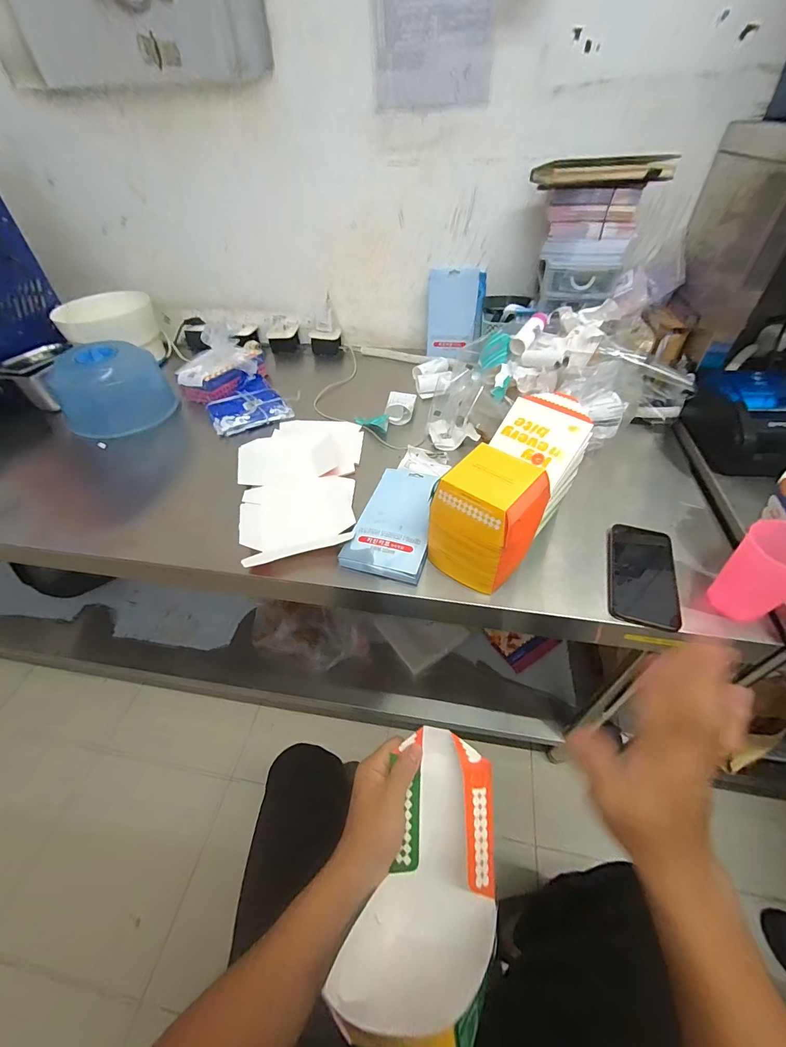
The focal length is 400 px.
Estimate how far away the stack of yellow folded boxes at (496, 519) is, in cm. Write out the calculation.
Edges: (512, 456), (454, 581)
Physical size: about 17.9 cm
Size in pixels = sqrt((512 - 454)^2 + (581 - 456)^2) = 138 px
Distance = focal length * physical size / size in pixels = 400 * 17.9 / 138 = 51.9 cm
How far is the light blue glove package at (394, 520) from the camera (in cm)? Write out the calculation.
Edges: (403, 469), (376, 576)
Physical size: about 17.0 cm
Size in pixels = sqrt((403 - 376)^2 + (576 - 469)^2) = 110 px
Distance = focal length * physical size / size in pixels = 400 * 17.0 / 110 = 61.8 cm
